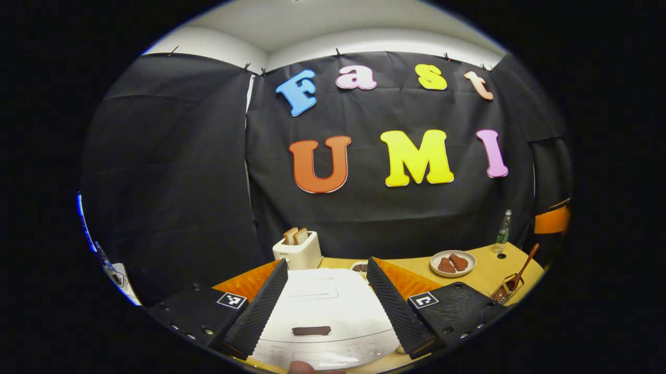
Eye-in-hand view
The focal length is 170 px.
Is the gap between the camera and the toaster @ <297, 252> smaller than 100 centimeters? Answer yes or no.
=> Yes.
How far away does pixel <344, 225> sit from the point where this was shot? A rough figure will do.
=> 73 centimeters.
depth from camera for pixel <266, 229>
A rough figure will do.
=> 81 centimeters.
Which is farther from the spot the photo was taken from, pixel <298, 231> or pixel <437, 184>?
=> Pixel <437, 184>.
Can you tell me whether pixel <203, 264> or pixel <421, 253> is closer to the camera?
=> Pixel <203, 264>.
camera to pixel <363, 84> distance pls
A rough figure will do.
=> 69 centimeters.
